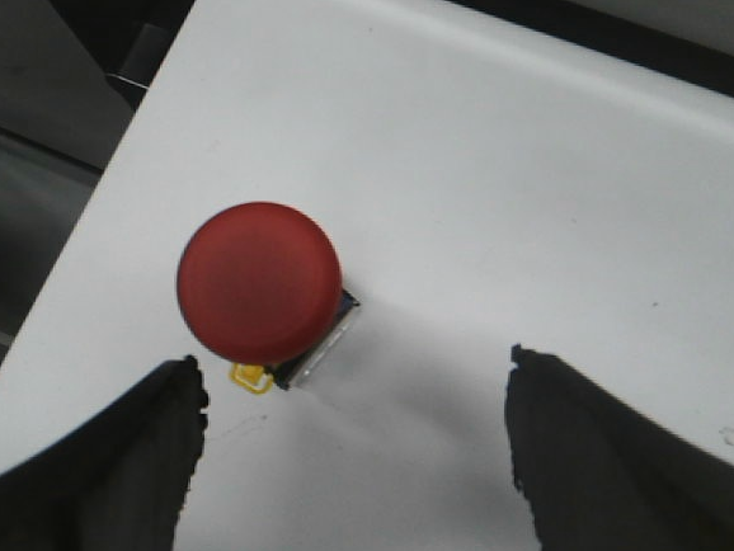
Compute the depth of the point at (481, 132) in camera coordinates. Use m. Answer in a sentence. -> It's about 0.230 m away.
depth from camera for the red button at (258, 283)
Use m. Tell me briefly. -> About 0.142 m from the camera.
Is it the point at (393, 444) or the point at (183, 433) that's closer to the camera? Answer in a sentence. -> The point at (183, 433) sits closer.
